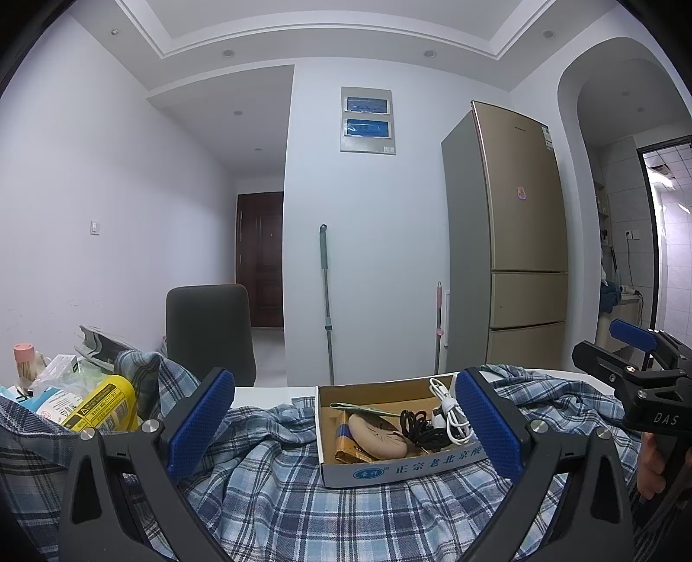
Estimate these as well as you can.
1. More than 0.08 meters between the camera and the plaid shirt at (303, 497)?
yes
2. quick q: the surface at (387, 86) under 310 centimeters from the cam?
yes
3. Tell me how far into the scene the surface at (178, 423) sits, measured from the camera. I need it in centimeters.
approximately 6.8 centimeters
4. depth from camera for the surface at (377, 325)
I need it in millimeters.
approximately 1478 millimeters
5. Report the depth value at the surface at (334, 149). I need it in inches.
approximately 54.6 inches
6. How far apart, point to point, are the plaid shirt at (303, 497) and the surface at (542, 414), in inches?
approximately 14.7 inches
